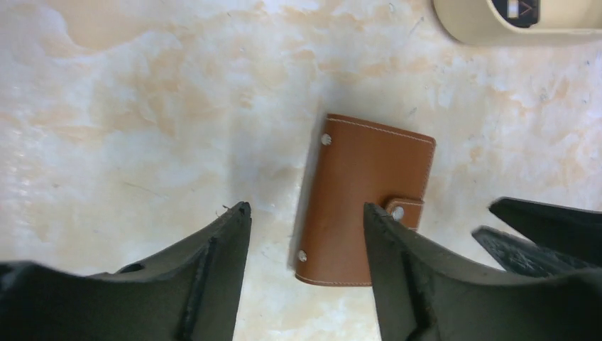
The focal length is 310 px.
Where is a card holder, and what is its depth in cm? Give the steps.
Position in the image: (375, 158)
Opposite edges: (348, 285), (381, 124)
Size in pixels = √((381 − 348)² + (285 − 124)²) = 164 px
True size ≈ 10.5 cm
Distance = focal length × true size / size in pixels = 310 × 10.5 / 164 = 19.8 cm
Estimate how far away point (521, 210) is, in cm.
15.8
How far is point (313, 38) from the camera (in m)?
0.181
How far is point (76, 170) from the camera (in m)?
0.148
